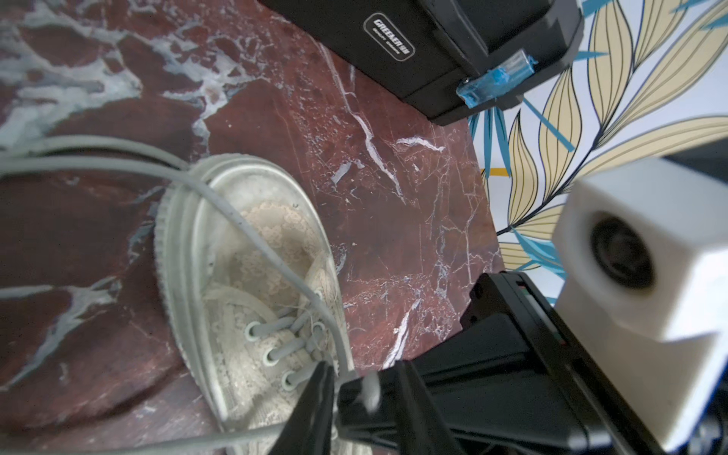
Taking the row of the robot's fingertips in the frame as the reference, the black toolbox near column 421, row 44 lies above it.
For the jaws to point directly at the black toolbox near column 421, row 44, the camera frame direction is up.
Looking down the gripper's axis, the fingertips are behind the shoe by 2.9 cm.
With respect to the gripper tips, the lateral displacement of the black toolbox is 5.6 cm right.
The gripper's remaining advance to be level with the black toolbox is 23.3 cm.
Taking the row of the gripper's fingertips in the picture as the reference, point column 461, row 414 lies below it.
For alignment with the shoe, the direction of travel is left.
